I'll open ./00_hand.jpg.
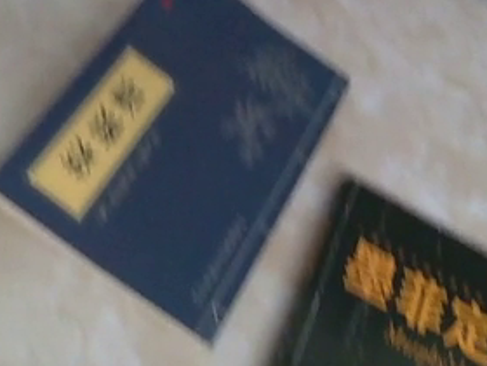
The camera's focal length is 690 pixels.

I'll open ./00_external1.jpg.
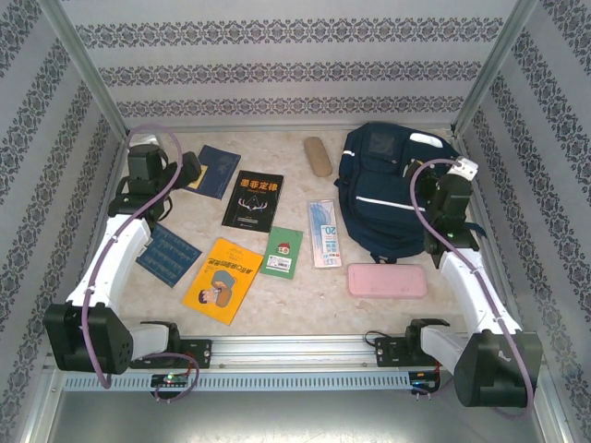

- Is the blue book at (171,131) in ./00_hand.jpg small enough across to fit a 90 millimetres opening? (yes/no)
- No
